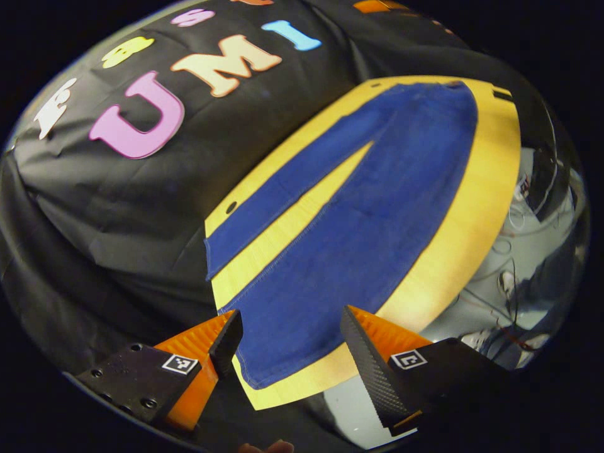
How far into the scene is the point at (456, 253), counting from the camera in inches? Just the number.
7.2

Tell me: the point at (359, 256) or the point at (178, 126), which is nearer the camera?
point at (359, 256)

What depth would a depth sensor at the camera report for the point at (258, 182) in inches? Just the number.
24.7

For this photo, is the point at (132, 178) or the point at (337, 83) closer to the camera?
point at (132, 178)

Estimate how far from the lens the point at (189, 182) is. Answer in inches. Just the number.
24.7

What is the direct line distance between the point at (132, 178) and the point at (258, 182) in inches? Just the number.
17.8

